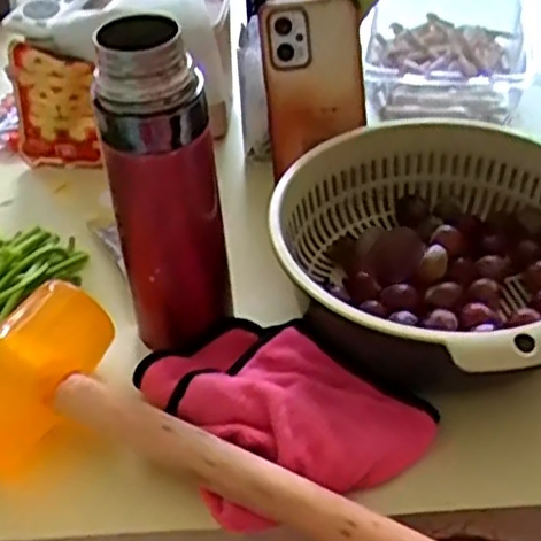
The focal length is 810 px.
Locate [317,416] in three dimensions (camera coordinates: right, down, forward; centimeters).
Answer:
(2.7, 8.4, 46.3)

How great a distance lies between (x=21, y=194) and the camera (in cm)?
71.0

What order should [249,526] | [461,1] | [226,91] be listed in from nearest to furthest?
[249,526], [226,91], [461,1]

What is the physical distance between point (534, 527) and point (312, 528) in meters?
0.153

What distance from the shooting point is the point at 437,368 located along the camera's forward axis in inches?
18.12

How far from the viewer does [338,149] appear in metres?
0.590

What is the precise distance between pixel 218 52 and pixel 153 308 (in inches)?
10.49

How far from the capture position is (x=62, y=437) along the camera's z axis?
0.486 meters

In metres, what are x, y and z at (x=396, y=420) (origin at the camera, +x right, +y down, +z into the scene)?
(0.076, 0.090, 0.480)

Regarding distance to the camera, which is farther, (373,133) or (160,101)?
(373,133)

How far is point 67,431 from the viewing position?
486 mm

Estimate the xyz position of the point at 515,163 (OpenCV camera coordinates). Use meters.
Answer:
(0.179, -0.078, 0.597)

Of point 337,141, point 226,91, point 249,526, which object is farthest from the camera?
point 226,91

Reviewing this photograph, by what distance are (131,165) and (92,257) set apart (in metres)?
0.193

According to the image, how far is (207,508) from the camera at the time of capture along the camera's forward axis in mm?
454

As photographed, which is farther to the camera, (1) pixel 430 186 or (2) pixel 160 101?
(1) pixel 430 186

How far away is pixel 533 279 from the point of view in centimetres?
57.4

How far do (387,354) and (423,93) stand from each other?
391mm

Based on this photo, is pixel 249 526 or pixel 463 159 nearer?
pixel 249 526

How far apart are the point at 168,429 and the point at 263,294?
306 mm

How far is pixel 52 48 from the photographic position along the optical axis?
27.26 inches

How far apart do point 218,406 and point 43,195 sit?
325 millimetres

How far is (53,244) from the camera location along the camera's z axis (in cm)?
61.9
